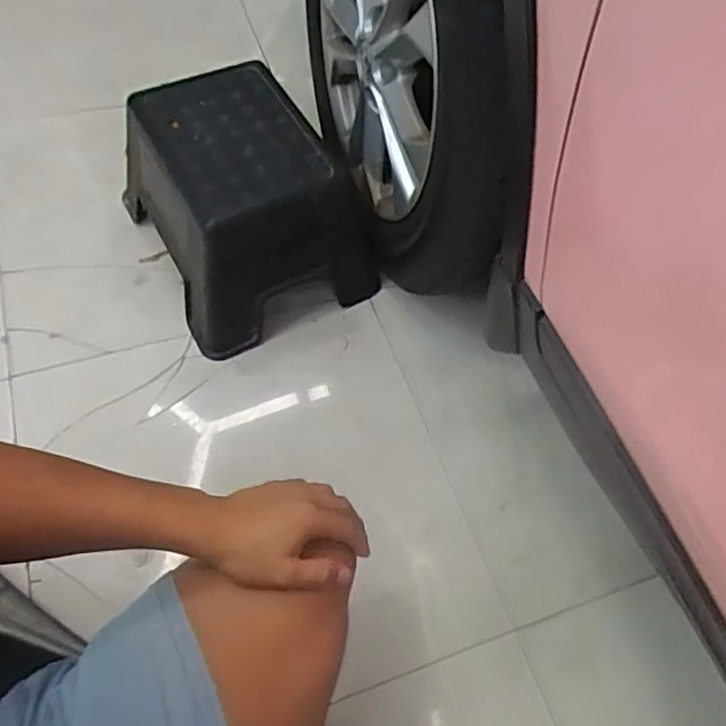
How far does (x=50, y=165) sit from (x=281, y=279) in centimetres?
87.2

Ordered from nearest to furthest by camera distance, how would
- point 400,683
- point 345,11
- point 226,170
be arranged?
point 400,683
point 226,170
point 345,11

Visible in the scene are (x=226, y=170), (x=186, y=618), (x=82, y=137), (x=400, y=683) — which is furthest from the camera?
(x=82, y=137)

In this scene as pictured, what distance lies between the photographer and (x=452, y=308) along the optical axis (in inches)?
39.23

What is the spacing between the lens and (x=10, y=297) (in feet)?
3.551

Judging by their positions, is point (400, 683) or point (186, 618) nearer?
point (186, 618)

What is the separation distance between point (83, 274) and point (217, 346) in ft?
0.980

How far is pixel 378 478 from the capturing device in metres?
0.952

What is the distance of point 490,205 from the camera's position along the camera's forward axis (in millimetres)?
717

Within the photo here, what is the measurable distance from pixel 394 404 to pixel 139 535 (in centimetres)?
58.6

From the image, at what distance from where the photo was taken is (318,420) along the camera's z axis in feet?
3.297

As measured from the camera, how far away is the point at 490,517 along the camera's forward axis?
3.062 feet

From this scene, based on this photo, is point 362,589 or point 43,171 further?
point 43,171

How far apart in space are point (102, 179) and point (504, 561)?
122.4 cm

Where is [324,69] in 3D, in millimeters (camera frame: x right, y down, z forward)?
(-69, -524, 1124)

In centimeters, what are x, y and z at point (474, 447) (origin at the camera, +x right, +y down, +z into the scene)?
(17.2, 13.1, 97.4)

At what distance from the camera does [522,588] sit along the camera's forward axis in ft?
2.897

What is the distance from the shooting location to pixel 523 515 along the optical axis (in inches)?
36.87

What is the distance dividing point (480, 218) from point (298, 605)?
483mm

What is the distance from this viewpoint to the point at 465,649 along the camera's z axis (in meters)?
0.835

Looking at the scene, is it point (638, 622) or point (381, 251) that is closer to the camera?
point (638, 622)

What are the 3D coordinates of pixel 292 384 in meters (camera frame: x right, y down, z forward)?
(-0.116, 0.034, 1.028)

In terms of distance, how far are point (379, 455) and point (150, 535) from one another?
21.12 inches
